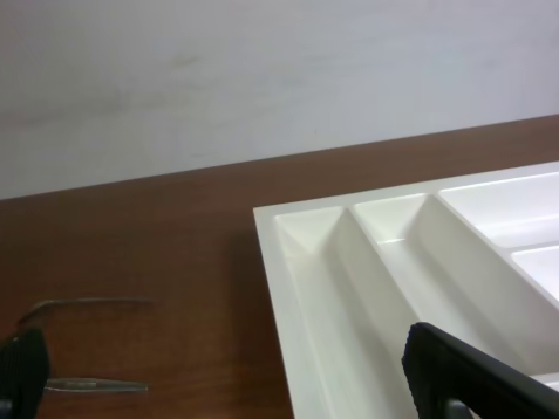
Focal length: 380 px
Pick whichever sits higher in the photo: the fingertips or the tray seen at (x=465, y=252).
The tray seen at (x=465, y=252).

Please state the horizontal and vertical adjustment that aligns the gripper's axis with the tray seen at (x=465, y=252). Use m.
Right: 0.208m and down: 0.106m.

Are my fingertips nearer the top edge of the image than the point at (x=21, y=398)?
Yes.

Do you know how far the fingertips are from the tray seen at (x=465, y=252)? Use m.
0.315m.

